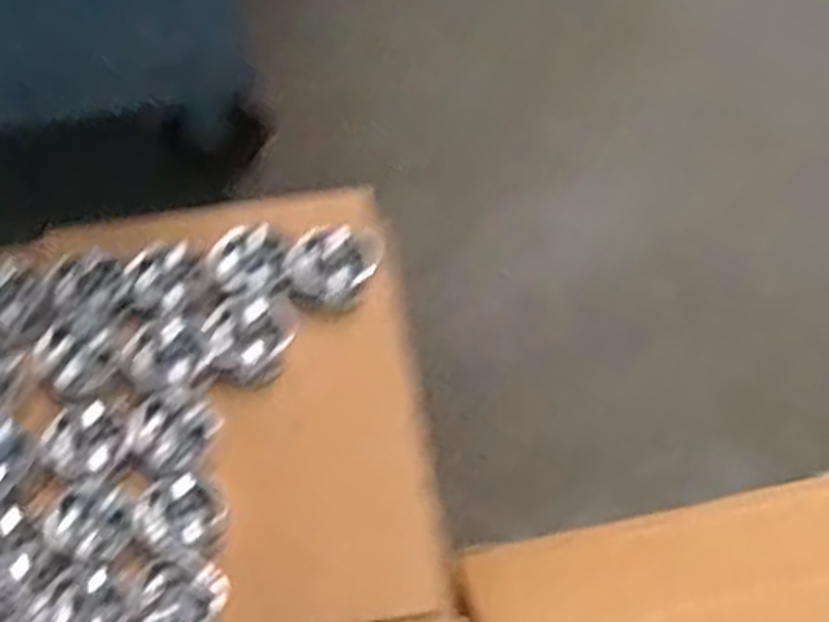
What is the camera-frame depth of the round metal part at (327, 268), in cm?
104.7
